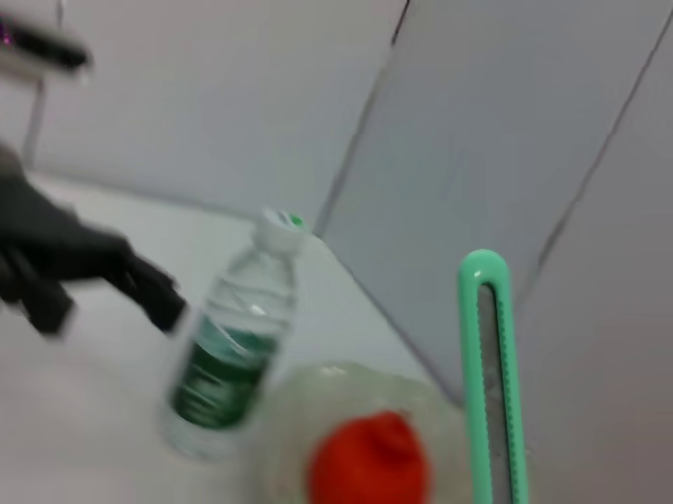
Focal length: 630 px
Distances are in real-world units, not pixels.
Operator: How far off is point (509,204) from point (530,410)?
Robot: 0.205 m
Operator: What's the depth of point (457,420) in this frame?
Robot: 0.522 m
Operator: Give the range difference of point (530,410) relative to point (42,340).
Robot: 0.087 m
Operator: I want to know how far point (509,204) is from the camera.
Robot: 0.653 m
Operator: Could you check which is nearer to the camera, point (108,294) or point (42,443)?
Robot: point (42,443)
